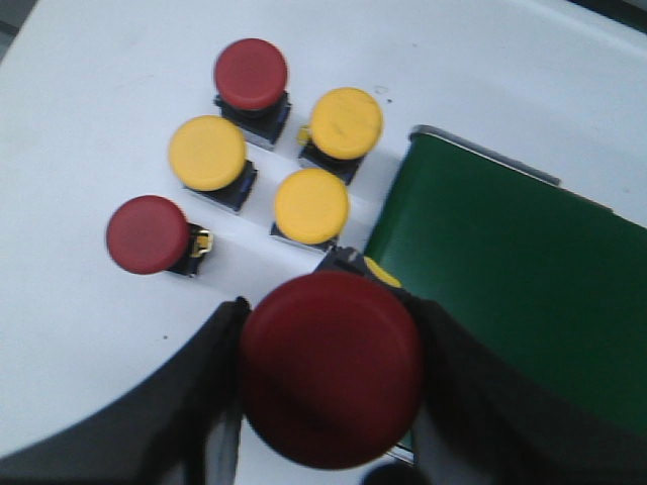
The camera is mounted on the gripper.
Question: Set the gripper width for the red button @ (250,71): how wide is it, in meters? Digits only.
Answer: 0.036

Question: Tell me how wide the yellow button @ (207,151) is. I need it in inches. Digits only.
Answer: 1.4

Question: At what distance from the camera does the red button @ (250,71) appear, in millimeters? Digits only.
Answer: 253

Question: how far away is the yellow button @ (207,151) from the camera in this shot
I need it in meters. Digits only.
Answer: 0.244

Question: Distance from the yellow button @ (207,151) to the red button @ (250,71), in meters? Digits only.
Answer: 0.047

